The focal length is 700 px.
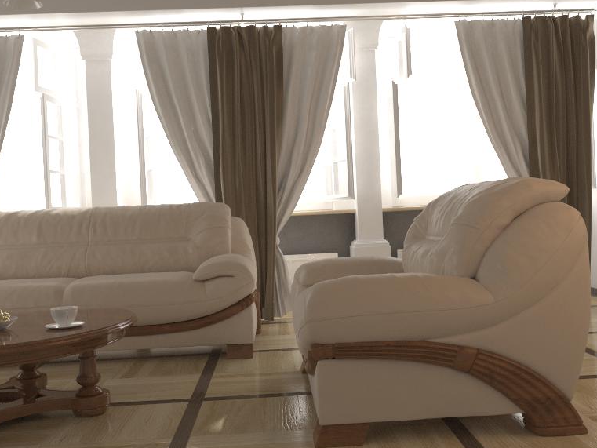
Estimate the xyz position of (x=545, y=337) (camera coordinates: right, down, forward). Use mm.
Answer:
(847, 390, 2379)

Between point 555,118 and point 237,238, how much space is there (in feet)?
8.48

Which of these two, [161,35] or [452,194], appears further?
[161,35]

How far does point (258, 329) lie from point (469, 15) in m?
2.84

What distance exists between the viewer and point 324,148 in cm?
603

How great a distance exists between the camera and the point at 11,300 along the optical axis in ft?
12.5

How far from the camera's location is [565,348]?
93.8 inches

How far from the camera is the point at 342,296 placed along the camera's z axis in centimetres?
236

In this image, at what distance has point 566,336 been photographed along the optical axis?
2.39m

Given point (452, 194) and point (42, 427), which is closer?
point (42, 427)

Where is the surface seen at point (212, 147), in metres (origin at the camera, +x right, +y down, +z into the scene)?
(-0.63, -0.56, 5.15)

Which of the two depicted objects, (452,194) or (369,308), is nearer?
(369,308)

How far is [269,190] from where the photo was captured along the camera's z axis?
5.15 meters

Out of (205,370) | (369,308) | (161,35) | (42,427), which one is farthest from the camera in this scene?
(161,35)

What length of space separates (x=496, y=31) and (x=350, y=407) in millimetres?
3845

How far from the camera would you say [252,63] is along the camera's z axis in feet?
16.9

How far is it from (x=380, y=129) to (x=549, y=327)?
3.79 meters

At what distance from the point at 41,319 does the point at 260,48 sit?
2.90 m

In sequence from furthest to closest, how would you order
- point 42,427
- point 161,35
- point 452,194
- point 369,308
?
point 161,35, point 452,194, point 42,427, point 369,308

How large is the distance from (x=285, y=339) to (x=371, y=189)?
1712mm

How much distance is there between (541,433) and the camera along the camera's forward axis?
237 centimetres

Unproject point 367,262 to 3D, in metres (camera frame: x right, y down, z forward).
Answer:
(0.33, 0.19, 3.36)

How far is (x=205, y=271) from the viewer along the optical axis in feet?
12.7
